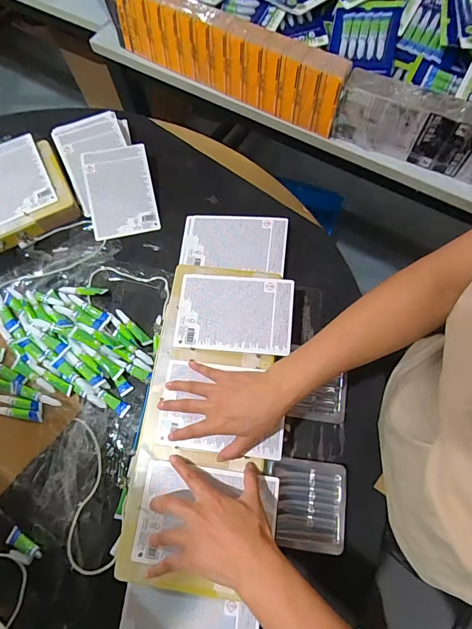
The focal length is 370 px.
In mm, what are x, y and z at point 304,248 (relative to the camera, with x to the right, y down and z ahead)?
(116, -112, 632)

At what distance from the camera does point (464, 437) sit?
277 mm

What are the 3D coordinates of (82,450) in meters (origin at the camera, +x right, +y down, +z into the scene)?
(-0.219, 0.195, 0.534)

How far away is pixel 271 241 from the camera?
2.068 ft

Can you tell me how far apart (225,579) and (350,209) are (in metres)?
1.362

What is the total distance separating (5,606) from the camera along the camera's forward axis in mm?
467

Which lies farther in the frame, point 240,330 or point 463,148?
point 463,148

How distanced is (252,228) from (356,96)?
269 mm

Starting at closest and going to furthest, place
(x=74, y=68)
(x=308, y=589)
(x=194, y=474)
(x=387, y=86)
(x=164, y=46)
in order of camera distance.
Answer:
(x=308, y=589), (x=194, y=474), (x=387, y=86), (x=164, y=46), (x=74, y=68)

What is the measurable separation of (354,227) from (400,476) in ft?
3.936

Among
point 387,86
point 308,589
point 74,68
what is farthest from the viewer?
point 74,68

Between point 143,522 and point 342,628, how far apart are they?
25.3cm

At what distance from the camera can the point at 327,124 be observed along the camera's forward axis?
2.240ft

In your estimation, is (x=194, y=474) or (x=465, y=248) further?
(x=194, y=474)

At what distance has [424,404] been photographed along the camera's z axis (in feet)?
1.335

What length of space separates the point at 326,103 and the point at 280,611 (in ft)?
2.345

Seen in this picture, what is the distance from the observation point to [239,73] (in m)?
0.713

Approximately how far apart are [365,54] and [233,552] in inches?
31.98

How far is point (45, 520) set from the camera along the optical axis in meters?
0.503

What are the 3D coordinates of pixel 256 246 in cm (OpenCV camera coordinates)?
(3.3, -11.4, 62.6)

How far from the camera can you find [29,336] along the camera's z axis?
57.6cm

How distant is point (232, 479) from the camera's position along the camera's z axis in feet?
1.573
